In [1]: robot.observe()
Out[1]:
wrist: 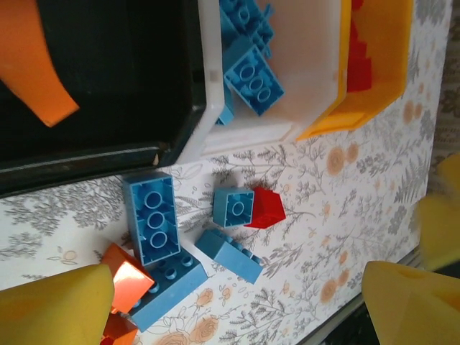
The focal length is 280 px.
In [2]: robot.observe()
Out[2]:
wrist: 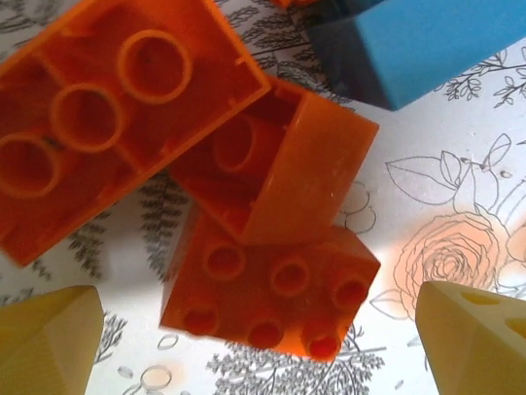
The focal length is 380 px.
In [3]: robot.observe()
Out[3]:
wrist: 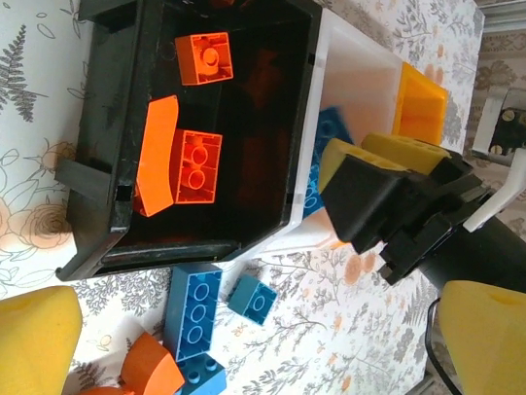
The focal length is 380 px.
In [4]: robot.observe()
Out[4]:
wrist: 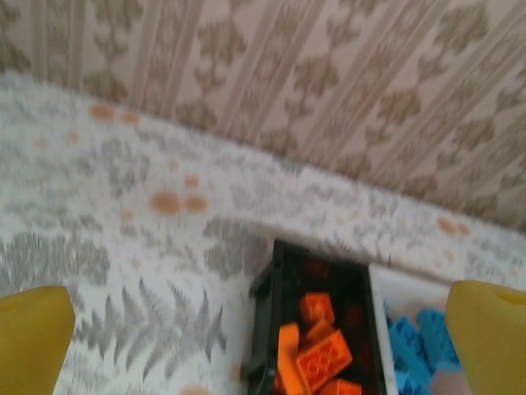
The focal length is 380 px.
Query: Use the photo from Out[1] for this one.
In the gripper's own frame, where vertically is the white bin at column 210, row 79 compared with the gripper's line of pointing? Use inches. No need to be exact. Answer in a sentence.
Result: Looking through the wrist camera, the vertical separation between the gripper's forward line and the white bin at column 210, row 79 is 2 inches up.
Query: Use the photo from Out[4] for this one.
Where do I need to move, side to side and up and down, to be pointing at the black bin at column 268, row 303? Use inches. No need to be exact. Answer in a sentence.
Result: Depth aside, aligning with the black bin at column 268, row 303 needs a move of 1 inch to the right and 9 inches down.
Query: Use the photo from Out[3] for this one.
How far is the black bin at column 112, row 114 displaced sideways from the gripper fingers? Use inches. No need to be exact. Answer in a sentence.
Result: The side offset from the fingertips to the black bin at column 112, row 114 works out to 3 inches to the left.
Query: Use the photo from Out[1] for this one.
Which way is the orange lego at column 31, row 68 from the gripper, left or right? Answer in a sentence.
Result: The lateral correction needed for the orange lego at column 31, row 68 is to the left.
